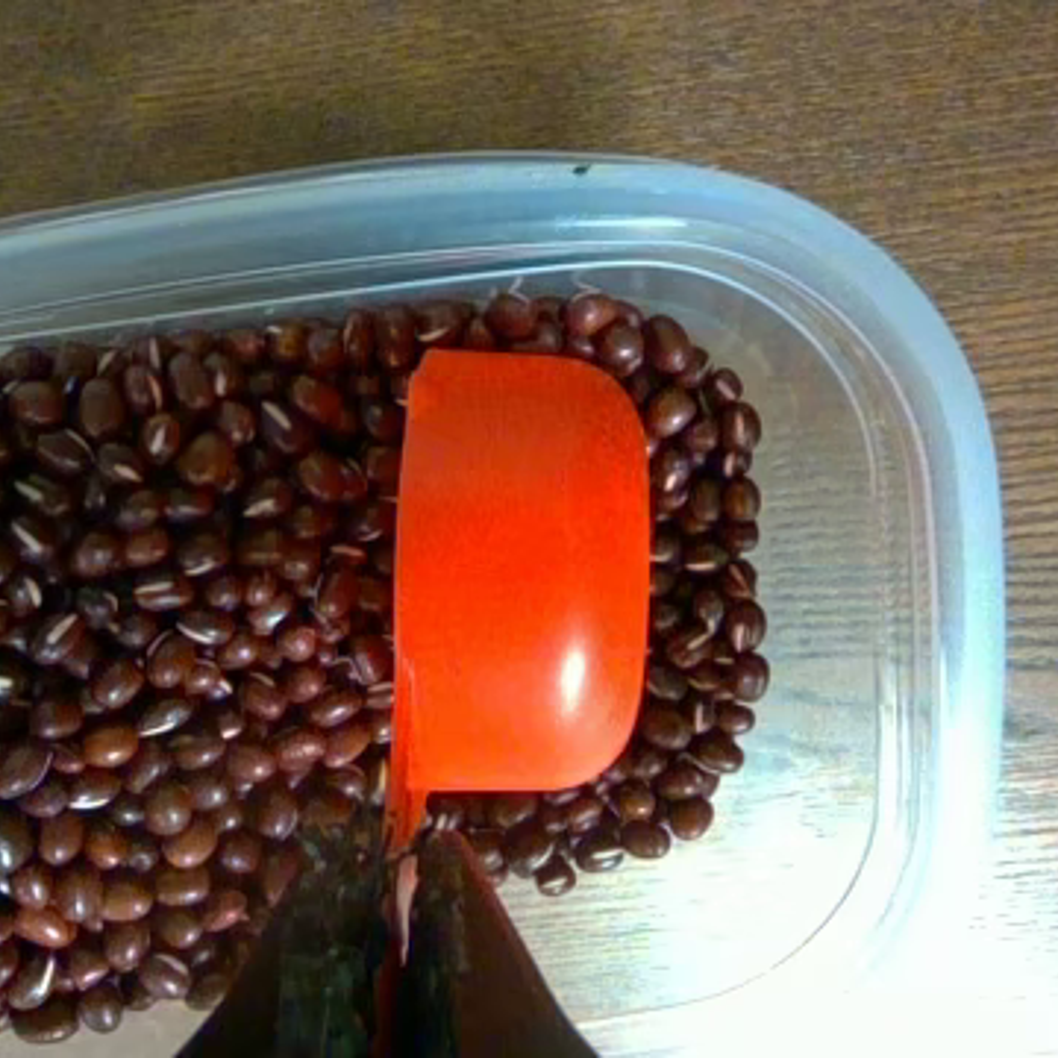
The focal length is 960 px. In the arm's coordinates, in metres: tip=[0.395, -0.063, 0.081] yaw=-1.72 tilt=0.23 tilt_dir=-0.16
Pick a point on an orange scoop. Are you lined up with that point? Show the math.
Orange scoop: pixel (521, 524)
Spot straight below the gripper: (405, 780)
Error right in the image ≈ 0.013 m
Error up in the image ≈ 0.031 m
Image right, in the arm's axes = (cos(yaw), sin(yaw)) = (cos(-1.72), sin(-1.72)) = (-0.149, -0.989)
Image up, in the arm's axes = (-sin(yaw), cos(yaw)) = (0.989, -0.149)
Move = error right × image right + error up × image up = 0.013 × (-0.149, -0.989) + 0.031 × (0.989, -0.149) = (0.029, -0.017) m
New position = tip + move = (0.395, -0.063) + (0.029, -0.017) = (0.424, -0.080) m
Distance to move = √(0.029² + (-0.017)²) = 0.034 m
Lined up (within 0.02 m)? 0.034 ≥ 0.02, so no
